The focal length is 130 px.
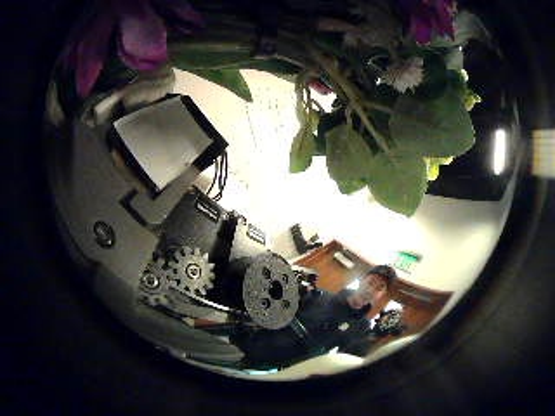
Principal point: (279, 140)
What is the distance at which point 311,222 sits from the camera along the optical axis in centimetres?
125.0

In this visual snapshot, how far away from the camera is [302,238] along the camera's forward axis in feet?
3.493

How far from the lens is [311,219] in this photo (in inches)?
49.44

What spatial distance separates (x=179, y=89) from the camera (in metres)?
0.935

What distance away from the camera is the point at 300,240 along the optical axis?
105.4 cm

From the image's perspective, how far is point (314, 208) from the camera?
51.06 inches

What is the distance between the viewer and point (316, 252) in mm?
1038
